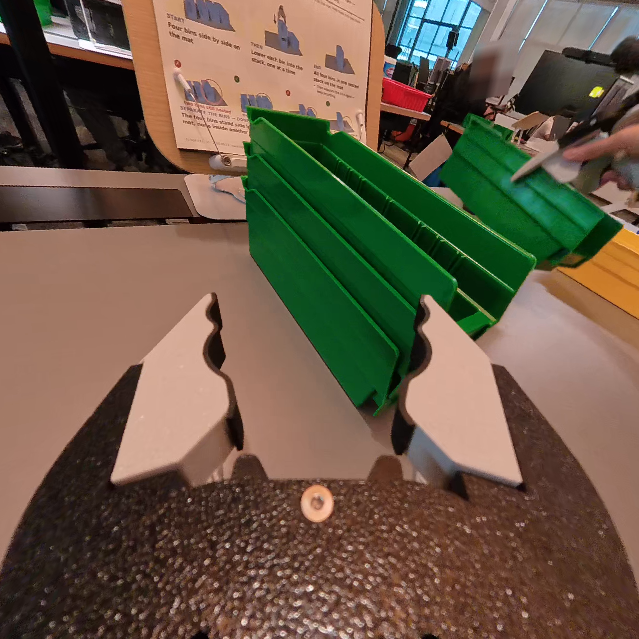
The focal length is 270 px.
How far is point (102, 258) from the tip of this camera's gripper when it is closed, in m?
0.305

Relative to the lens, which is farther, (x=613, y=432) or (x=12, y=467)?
(x=613, y=432)

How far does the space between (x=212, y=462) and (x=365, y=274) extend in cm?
15.0

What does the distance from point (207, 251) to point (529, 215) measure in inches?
19.06

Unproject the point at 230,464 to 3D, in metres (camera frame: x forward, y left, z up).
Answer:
(0.200, 0.066, -0.108)

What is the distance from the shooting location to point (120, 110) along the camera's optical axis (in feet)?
4.984

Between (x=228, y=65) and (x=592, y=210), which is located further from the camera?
(x=592, y=210)

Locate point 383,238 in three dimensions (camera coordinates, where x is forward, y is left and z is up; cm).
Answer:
(17.3, -4.1, 5.2)

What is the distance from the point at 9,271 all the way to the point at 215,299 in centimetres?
29.7

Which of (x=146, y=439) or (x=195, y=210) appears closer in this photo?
(x=146, y=439)

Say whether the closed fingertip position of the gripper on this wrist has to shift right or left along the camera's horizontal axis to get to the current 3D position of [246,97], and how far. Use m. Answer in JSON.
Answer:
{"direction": "left", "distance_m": 0.091}

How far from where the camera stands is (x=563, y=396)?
0.340 meters

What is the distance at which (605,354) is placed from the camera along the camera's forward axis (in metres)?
0.429

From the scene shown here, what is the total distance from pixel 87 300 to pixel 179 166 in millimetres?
184

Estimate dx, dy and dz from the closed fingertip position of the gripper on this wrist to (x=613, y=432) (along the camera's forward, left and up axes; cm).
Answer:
(16.5, -34.8, -14.8)

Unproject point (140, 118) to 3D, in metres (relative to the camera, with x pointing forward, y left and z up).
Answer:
(1.654, 1.103, 1.239)

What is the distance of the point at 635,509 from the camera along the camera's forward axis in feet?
0.840

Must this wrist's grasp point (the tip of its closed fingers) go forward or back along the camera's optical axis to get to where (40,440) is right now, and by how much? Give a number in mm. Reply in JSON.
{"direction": "forward", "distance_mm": 31}

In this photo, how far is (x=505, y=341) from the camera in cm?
39.1

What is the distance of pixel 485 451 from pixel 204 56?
0.434 meters

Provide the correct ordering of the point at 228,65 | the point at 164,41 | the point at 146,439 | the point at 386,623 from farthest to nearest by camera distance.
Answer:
1. the point at 228,65
2. the point at 164,41
3. the point at 146,439
4. the point at 386,623

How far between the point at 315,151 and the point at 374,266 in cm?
23.0

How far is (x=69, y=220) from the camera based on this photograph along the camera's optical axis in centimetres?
34.4

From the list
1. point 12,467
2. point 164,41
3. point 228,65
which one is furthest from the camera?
point 228,65

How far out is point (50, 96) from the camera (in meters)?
0.502

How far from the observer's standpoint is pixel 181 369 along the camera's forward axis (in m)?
0.085

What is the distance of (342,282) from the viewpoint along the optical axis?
21.5 centimetres
